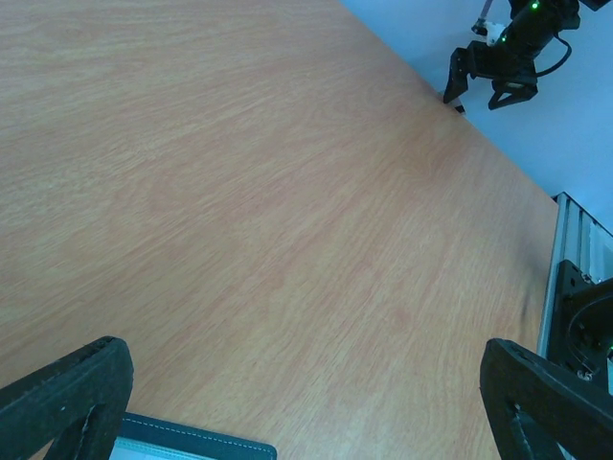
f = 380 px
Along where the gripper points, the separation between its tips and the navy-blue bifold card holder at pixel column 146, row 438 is two inches.
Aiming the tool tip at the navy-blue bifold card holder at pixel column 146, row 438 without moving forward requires three inches to the left and four inches down.
